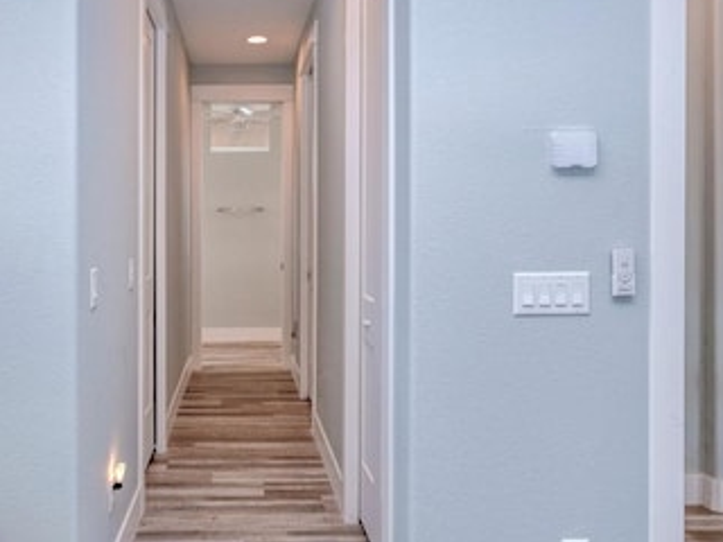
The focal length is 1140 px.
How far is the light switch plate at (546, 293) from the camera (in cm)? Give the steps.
Edge pixels: (512, 294), (590, 292)
Real size ≈ 18.8 cm
Apparent size = √((590 - 512)² + (294 - 292)²) = 78 px
Distance from the camera = focal length × real size / apparent size = 1140 × 18.8 / 78 = 274.8 cm
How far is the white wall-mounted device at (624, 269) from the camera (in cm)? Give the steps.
Edge pixels: (623, 246), (623, 299)
Real size ≈ 12.6 cm
Apparent size = 299 - 246 = 53 px
Distance from the camera = focal length × real size / apparent size = 1140 × 12.6 / 53 = 271.0 cm
